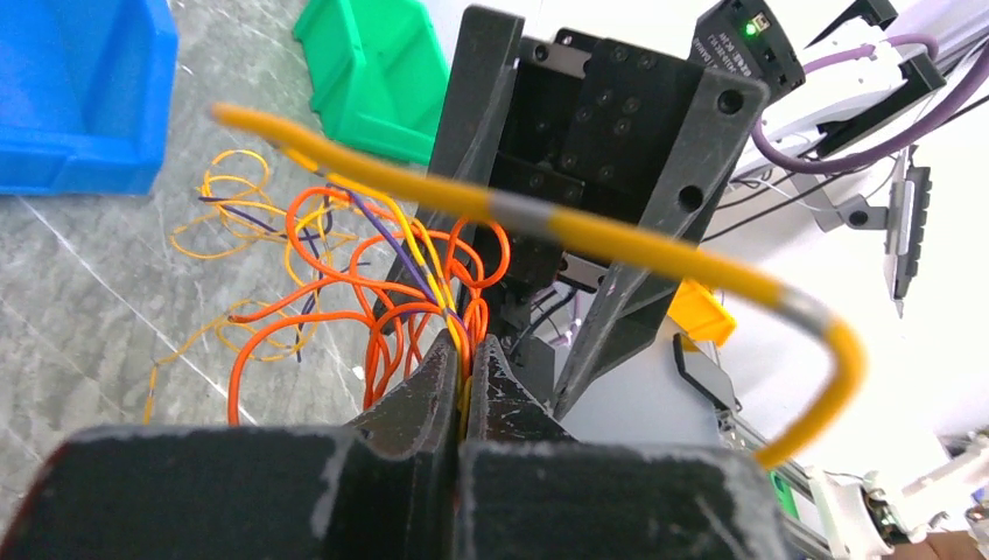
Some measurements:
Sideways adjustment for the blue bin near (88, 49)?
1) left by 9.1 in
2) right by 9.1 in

1) left by 9.1 in

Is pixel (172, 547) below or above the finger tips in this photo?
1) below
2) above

1) below

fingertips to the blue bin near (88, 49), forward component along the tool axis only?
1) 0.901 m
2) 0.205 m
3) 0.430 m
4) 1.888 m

2) 0.205 m

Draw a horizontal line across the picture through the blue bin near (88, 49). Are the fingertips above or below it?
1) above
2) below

2) below

